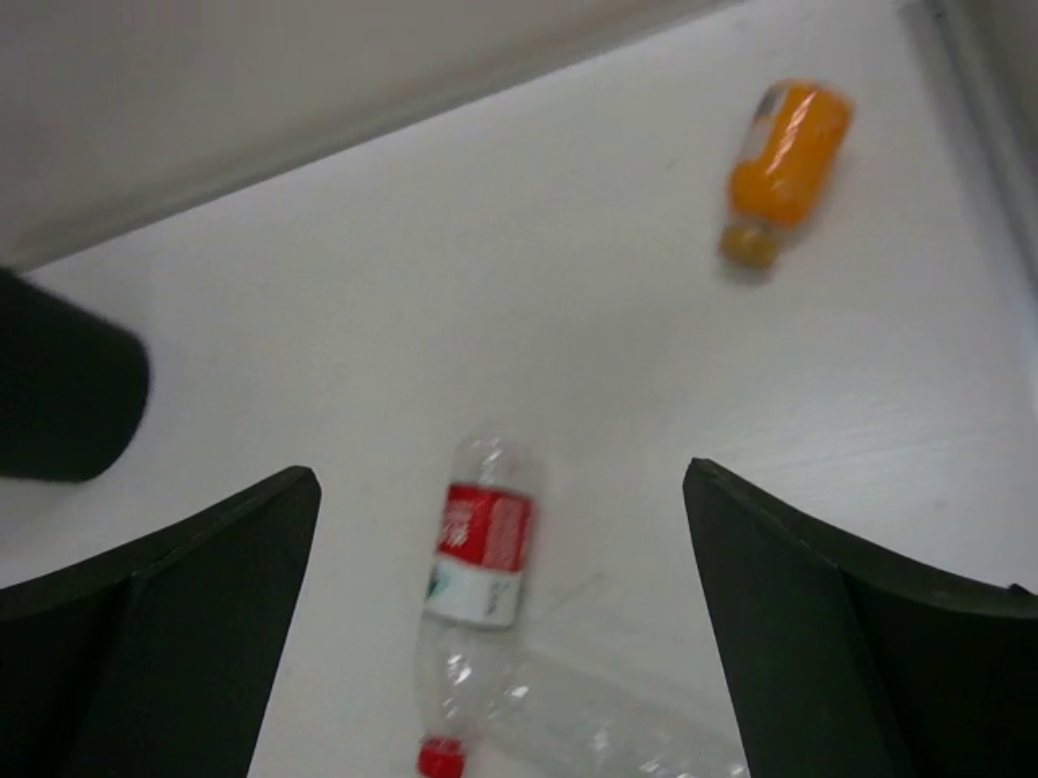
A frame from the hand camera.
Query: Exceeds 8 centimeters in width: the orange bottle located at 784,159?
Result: no
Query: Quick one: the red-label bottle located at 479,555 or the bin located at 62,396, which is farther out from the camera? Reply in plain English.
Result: Between the red-label bottle located at 479,555 and the bin located at 62,396, the one that lies farther from the camera is the bin.
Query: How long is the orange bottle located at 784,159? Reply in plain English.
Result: The actual length of the orange bottle located at 784,159 is close to 12.9 centimeters.
